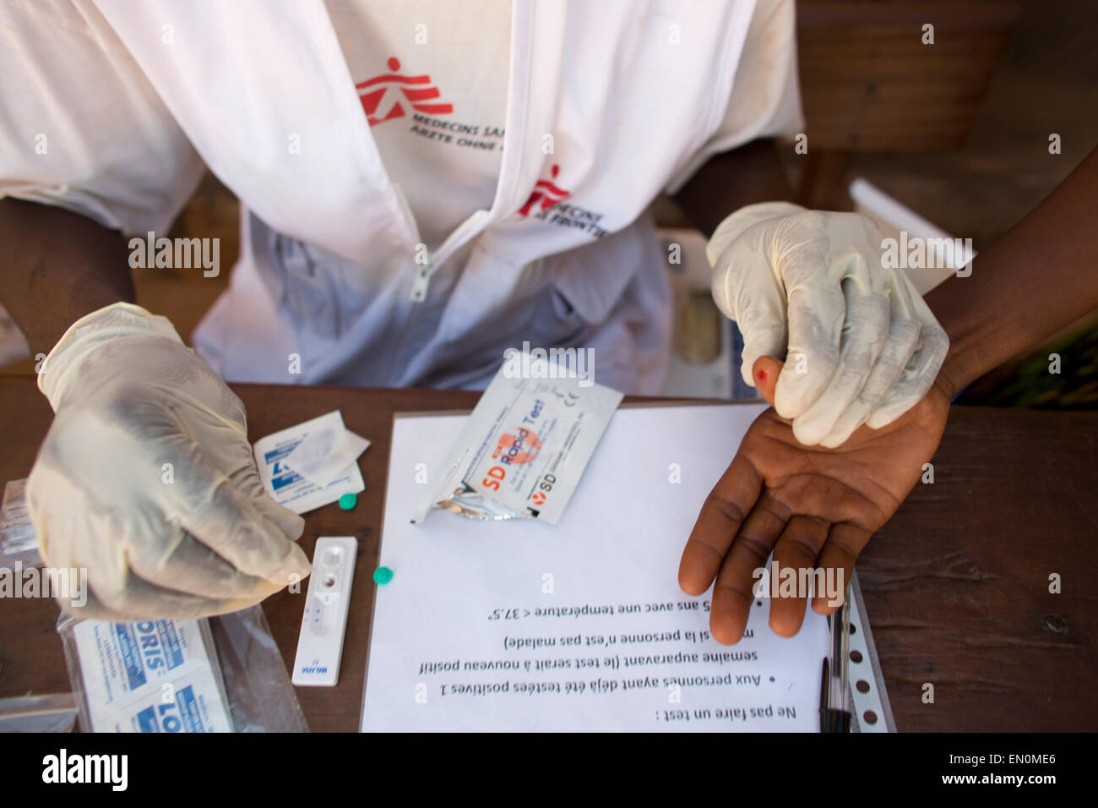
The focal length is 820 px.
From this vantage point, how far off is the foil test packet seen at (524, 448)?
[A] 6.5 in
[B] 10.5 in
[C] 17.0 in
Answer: C
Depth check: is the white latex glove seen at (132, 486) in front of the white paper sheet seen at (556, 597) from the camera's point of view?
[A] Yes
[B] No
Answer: A
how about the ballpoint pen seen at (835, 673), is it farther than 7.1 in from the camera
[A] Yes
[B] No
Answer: A
